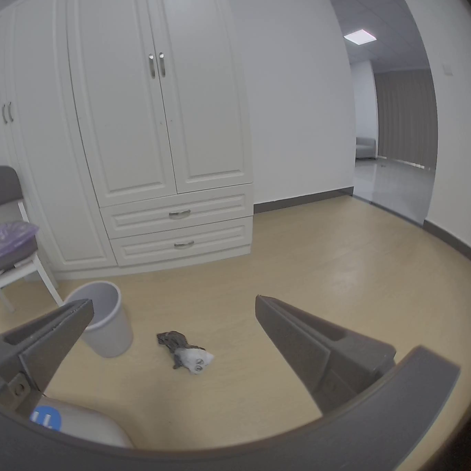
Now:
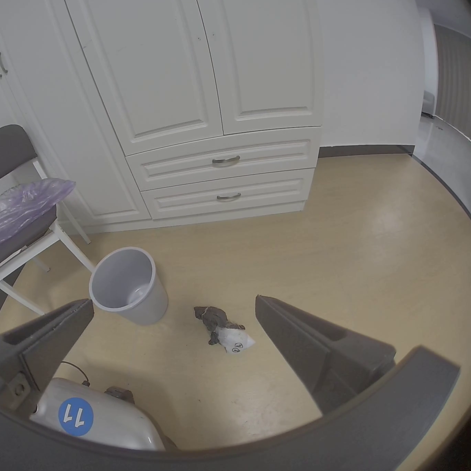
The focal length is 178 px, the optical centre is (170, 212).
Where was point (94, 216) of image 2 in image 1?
[64, 261]
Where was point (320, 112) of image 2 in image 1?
[250, 172]
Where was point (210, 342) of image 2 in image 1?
[174, 367]
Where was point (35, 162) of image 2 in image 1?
[19, 203]
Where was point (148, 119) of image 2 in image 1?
[121, 179]
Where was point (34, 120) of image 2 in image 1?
[26, 167]
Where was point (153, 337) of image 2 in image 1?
[120, 367]
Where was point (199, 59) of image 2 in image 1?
[160, 138]
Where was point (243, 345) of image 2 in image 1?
[204, 361]
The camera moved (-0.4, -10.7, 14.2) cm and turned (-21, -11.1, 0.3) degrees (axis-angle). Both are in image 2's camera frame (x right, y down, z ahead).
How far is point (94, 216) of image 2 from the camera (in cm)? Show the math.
Match in image 1: (64, 261)
Lens distortion: too large to triangulate
Estimated depth ≈ 98.0 cm
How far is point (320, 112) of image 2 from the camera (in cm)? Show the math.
Match in image 1: (250, 172)
Lens distortion: too large to triangulate
Estimated depth ≈ 47.9 cm
